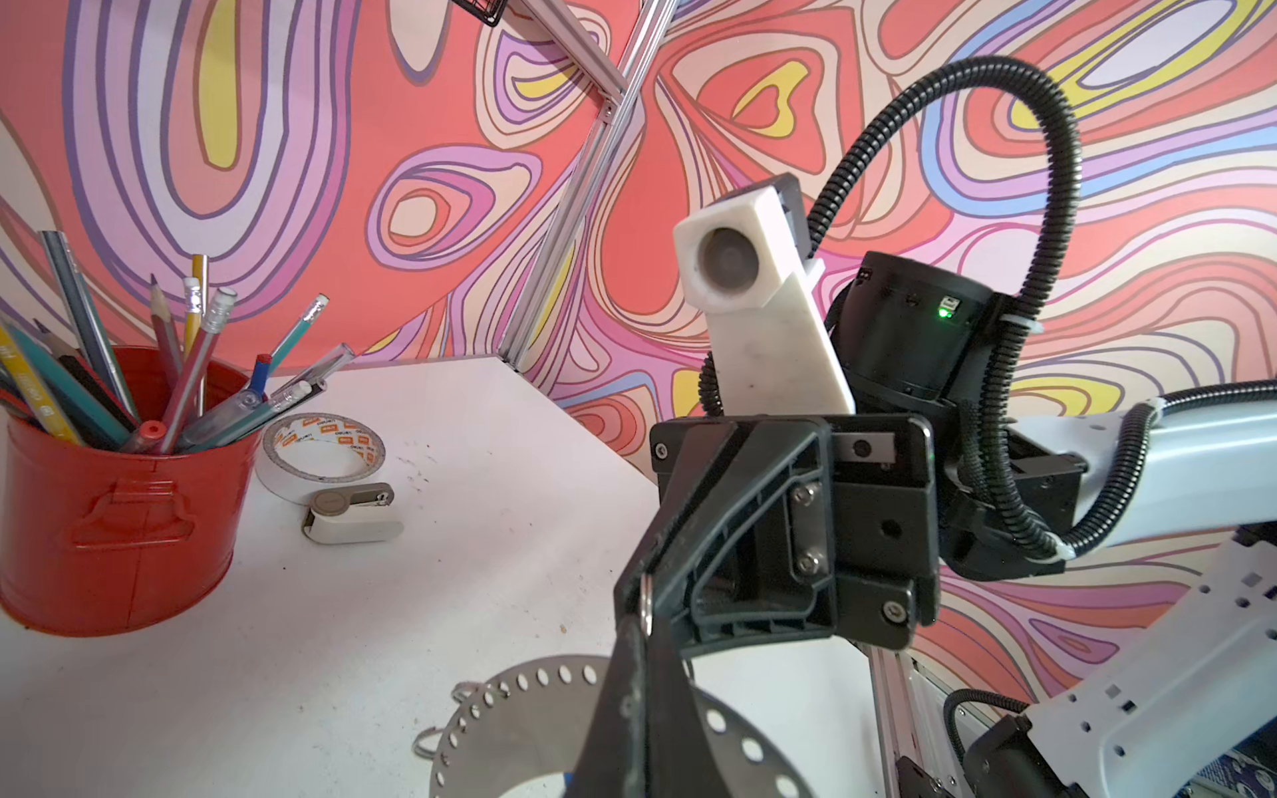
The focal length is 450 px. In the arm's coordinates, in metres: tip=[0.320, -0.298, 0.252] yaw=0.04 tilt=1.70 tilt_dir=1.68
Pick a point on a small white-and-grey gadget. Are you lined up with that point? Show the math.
Small white-and-grey gadget: pixel (353, 514)
Spot straight below the gripper: below the image
Gap right in the image ≈ -0.140 m
Gap up in the image ≈ 0.232 m
Image right, in the arm's axes = (cos(yaw), sin(yaw)) = (cos(0.04), sin(0.04)) = (0.999, 0.040)
Image up, in the arm's axes = (-sin(yaw), cos(yaw)) = (-0.040, 0.999)
Move = gap right × image right + gap up × image up = -0.140 × (0.999, 0.040) + 0.232 × (-0.040, 0.999) = (-0.149, 0.226) m
New position = tip + move = (0.320, -0.298) + (-0.149, 0.226) = (0.171, -0.072) m
Distance to move = √((-0.149)² + 0.226²) = 0.271 m
Lined up (within 0.02 m)? 0.271 ≥ 0.02, so no
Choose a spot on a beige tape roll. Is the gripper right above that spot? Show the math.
Beige tape roll: pixel (321, 453)
Spot straight below the gripper: below the image
Gap right in the image ≈ -0.209 m
Gap up in the image ≈ 0.306 m
Image right, in the arm's axes = (cos(yaw), sin(yaw)) = (cos(0.04), sin(0.04)) = (0.999, 0.040)
Image up, in the arm's axes = (-sin(yaw), cos(yaw)) = (-0.040, 0.999)
Move = gap right × image right + gap up × image up = -0.209 × (0.999, 0.040) + 0.306 × (-0.040, 0.999) = (-0.221, 0.297) m
New position = tip + move = (0.320, -0.298) + (-0.221, 0.297) = (0.099, -0.001) m
Distance to move = √((-0.221)² + 0.297²) = 0.370 m
Lined up (within 0.02 m)? 0.370 ≥ 0.02, so no
